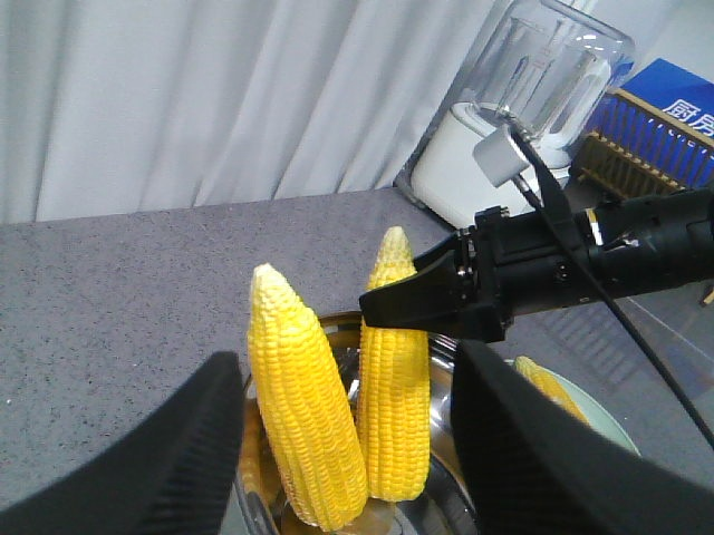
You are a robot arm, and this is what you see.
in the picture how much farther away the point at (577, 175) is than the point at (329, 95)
0.751 metres.

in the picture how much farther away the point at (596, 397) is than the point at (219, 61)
0.108 metres.

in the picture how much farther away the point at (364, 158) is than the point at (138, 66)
0.349 metres.

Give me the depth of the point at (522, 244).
0.316 metres.

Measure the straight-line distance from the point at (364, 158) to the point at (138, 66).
0.412 metres.

